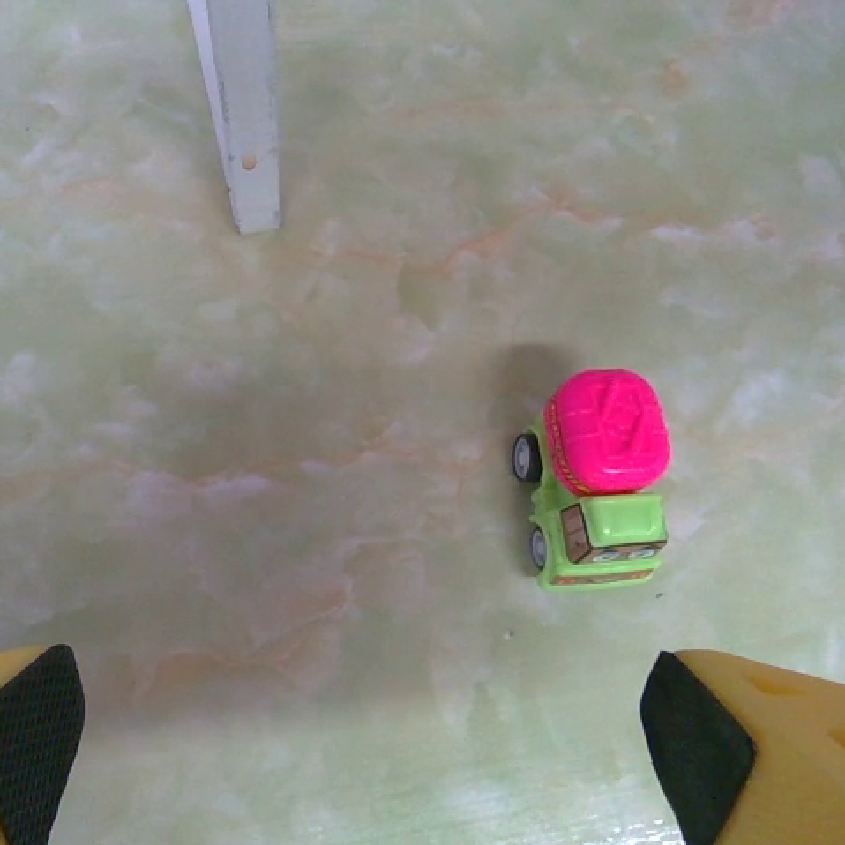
[request] If the blocky plastic toy truck were knocked straight sideways toward the closer of the photo's left and right edges, which edge would it head for, left or right?
[reply] Right
[request] If the blocky plastic toy truck gets towed away from the middle of the image, which side goes first, right or left?
[reply] Right
